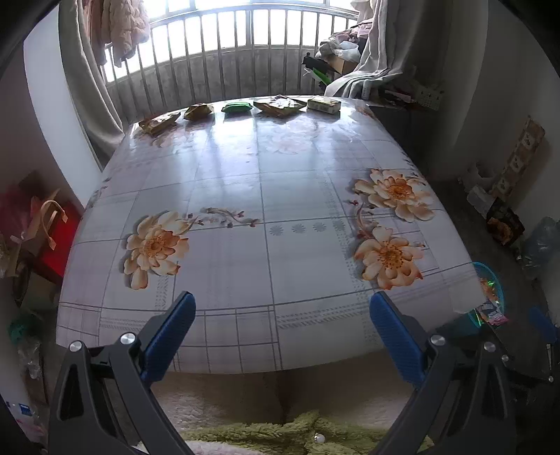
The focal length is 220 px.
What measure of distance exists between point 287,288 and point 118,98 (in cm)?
241.3

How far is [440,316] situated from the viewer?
0.186 meters

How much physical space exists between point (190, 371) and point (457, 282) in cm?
32.0

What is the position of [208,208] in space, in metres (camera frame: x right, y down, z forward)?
(-0.090, -0.036, 0.264)

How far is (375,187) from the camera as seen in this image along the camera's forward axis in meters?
0.300

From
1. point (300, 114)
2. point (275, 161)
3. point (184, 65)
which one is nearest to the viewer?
point (275, 161)

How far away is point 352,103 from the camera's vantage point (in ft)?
1.805

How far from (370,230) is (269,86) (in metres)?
2.114

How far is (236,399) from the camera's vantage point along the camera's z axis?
6.73 inches

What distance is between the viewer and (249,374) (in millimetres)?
185

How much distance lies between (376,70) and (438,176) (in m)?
0.790

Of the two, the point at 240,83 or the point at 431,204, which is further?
the point at 240,83

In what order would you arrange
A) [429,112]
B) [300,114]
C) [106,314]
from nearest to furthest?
1. [106,314]
2. [300,114]
3. [429,112]

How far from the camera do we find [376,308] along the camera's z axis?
3.97 inches

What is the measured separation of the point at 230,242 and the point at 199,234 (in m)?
0.041

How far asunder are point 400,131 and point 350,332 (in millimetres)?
1111

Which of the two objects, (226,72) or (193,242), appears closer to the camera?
(193,242)

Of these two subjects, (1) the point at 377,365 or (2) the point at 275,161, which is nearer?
(1) the point at 377,365

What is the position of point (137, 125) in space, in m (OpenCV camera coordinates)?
(-0.432, -0.335, 0.486)

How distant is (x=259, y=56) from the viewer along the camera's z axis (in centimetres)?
148.6

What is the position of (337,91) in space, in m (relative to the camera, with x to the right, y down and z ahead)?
(0.298, -0.738, 0.891)

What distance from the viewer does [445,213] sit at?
0.900 ft

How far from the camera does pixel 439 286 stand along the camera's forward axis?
0.669 feet
